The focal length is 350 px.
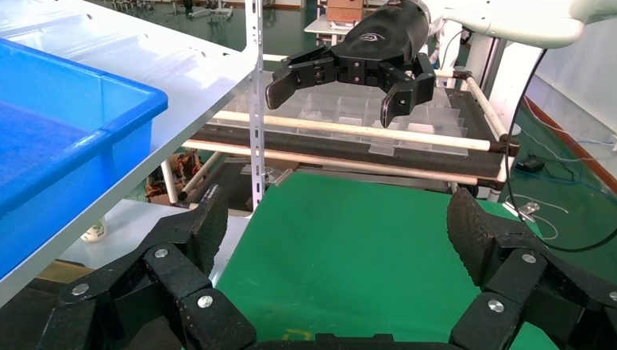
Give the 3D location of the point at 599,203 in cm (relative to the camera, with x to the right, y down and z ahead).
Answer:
(172.4, 16.7, 196.7)

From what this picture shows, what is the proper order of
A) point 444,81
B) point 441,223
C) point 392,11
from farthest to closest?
1. point 444,81
2. point 441,223
3. point 392,11

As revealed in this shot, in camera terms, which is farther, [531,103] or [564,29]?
[531,103]

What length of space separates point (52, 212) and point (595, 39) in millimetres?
3206

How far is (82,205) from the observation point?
27.8cm

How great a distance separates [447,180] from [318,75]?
70.0cm

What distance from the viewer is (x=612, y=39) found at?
2.211 meters

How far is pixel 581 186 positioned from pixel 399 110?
245.2 cm

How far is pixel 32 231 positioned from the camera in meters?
0.238

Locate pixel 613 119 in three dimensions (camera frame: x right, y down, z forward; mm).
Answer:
(1944, -352, 2117)

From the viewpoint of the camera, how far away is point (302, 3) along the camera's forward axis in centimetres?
534.6

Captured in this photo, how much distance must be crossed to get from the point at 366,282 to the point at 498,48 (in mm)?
1533

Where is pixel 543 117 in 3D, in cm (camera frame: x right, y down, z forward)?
(196.4, -48.1, 280.1)

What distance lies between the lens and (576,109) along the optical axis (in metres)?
2.436

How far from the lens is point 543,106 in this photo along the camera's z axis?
2822mm

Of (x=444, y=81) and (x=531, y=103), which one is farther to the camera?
(x=531, y=103)

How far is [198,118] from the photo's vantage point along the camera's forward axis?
1.444ft

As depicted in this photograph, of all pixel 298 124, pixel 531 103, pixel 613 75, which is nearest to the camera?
pixel 298 124

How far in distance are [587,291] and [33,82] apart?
1.551 feet

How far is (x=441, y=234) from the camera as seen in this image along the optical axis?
0.659 m

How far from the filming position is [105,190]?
0.987ft

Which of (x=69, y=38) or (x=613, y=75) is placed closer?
(x=69, y=38)

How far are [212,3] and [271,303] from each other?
6041 millimetres
